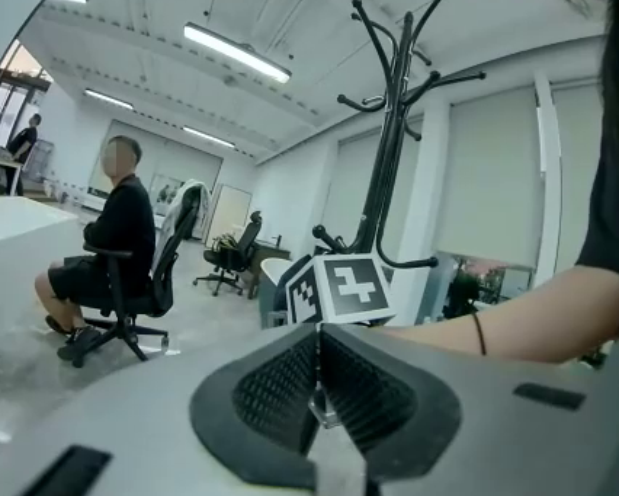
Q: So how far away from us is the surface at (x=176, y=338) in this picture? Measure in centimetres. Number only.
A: 158.3
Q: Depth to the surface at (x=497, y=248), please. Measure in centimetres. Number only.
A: 124.8
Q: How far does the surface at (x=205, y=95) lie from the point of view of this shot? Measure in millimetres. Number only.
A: 3149
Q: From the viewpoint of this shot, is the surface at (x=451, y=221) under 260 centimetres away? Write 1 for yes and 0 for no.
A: 1
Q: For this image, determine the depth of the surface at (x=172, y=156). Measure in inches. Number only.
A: 171.9
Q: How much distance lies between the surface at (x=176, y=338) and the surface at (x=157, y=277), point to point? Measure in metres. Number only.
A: 0.735
